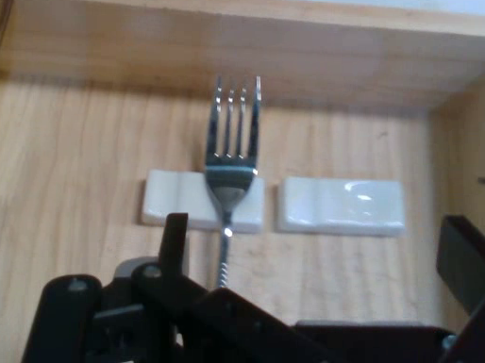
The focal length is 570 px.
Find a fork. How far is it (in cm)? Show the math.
Location: (230, 172)
Edge pixels: (206, 180), (251, 182)
Apparent size = √((251 − 206)² + (182 − 180)²) = 45 px
Physical size ≈ 2.8 cm
Depth = focal length × physical size ÷ apparent size = 570 × 2.8 ÷ 45 = 35.5 cm
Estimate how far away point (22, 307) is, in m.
0.339
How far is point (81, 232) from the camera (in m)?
0.360
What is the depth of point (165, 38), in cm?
35.3
